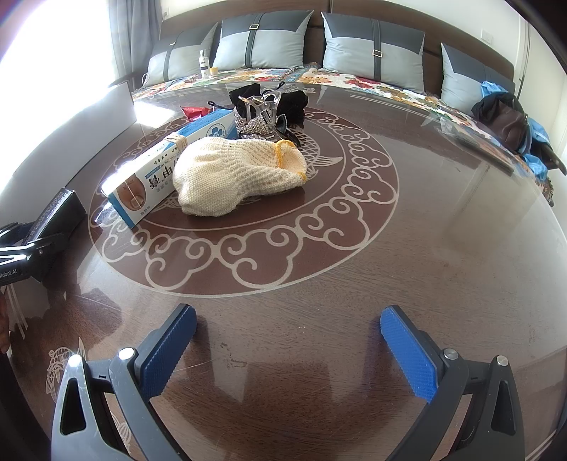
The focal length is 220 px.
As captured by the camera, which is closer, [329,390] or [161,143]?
[329,390]

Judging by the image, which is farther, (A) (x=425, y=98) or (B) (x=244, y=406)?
(A) (x=425, y=98)

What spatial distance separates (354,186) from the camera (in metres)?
0.178

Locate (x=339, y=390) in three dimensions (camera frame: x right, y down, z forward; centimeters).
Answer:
(2.6, 7.4, 9.0)

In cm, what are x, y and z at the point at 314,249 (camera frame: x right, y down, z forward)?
(1.8, 0.4, 14.0)

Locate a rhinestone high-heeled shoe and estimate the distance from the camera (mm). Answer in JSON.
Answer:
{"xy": [258, 117], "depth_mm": 185}

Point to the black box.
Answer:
(59,216)

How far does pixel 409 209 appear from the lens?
0.163 meters

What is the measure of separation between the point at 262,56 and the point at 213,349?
1.298m

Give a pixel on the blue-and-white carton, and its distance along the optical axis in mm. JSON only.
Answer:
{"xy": [166, 166], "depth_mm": 157}

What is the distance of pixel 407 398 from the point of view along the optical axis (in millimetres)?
82

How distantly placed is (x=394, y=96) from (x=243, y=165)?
86.2 centimetres

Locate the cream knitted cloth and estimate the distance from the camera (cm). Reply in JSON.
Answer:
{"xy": [233, 174], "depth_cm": 13.9}

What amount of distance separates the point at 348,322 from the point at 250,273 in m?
0.065

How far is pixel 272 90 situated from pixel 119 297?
24.3 cm

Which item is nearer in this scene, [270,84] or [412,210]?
[412,210]

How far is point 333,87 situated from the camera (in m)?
0.400

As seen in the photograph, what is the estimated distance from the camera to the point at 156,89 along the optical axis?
85.8 cm

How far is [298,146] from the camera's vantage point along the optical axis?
0.707ft

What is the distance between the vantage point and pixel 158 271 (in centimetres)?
12.9

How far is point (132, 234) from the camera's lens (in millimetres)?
148
